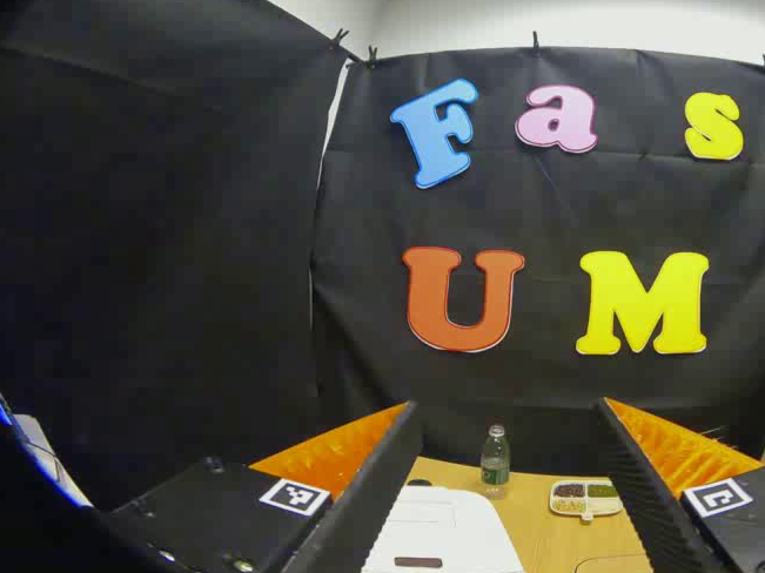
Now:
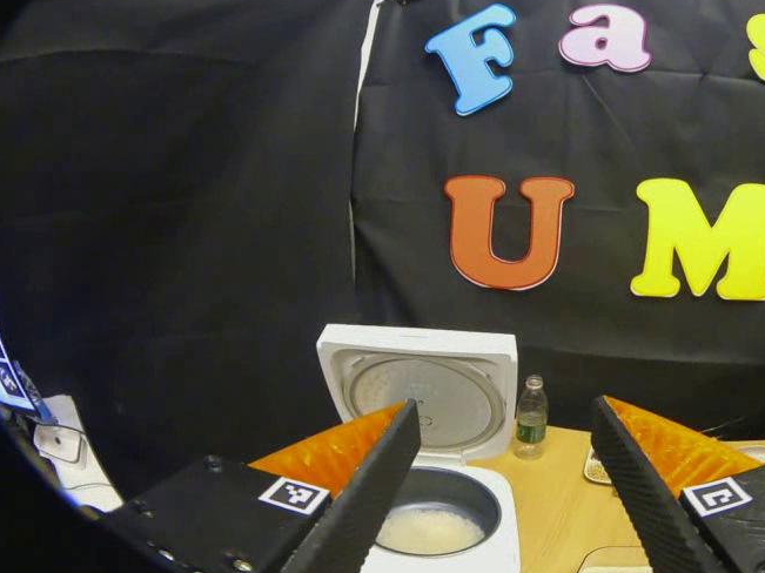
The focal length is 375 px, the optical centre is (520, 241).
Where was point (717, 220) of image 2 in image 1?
[652, 286]
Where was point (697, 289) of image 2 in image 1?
[636, 346]
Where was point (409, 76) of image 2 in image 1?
[372, 144]
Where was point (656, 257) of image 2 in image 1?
[598, 321]
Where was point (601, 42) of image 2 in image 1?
[553, 124]
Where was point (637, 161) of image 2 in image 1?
[581, 234]
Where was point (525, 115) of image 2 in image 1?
[481, 190]
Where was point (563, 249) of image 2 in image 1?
[514, 315]
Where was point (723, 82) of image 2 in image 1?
[660, 161]
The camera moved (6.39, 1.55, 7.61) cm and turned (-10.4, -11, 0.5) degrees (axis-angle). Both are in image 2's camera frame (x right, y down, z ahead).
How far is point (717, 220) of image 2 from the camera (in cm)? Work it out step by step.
In image 1: (652, 286)
Lens distortion: too large to triangulate
Estimated depth ≈ 73.0 cm
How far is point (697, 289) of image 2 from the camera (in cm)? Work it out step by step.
In image 1: (636, 346)
Lens distortion: too large to triangulate
Estimated depth ≈ 74.1 cm
